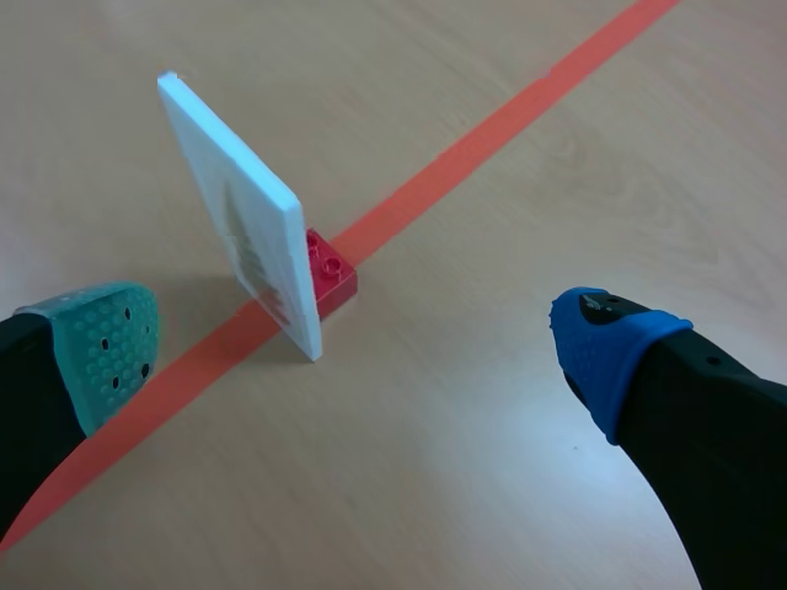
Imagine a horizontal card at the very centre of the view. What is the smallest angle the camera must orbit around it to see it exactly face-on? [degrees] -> 24
